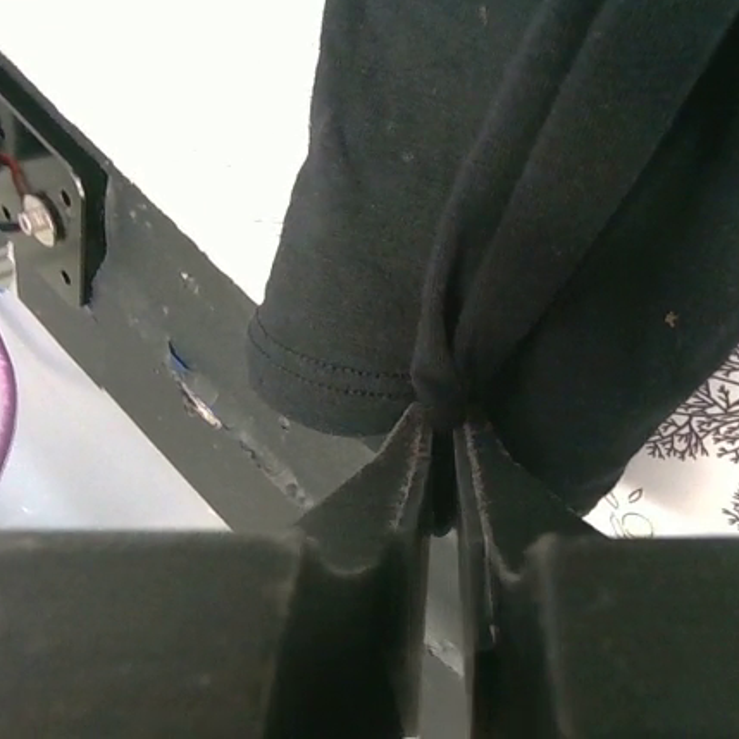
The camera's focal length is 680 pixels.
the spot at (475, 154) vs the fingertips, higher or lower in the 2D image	higher
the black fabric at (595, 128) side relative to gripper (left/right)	right
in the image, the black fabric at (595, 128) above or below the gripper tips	above
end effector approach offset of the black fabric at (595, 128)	1.2 cm
